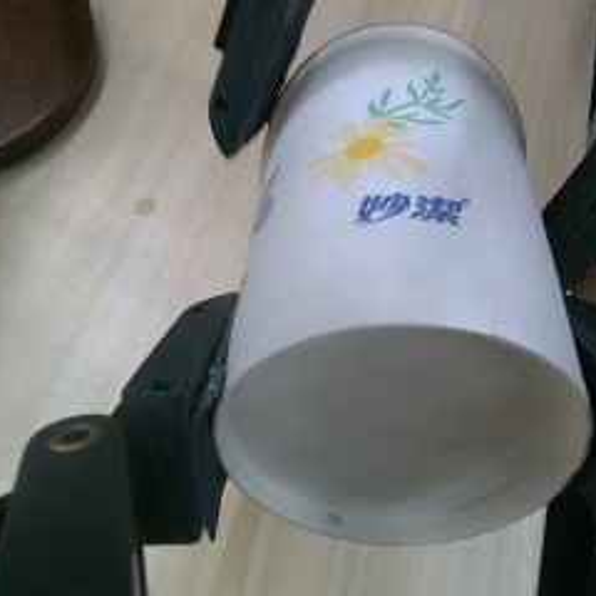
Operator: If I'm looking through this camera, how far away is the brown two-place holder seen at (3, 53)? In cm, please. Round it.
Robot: That's 17 cm.
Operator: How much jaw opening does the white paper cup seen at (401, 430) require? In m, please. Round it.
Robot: roughly 0.04 m
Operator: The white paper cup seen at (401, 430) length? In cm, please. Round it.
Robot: It's 9 cm long.
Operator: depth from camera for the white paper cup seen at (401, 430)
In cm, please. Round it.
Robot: It's about 7 cm away.
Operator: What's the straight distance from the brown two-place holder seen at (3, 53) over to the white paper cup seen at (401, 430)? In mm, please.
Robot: Just about 176 mm.
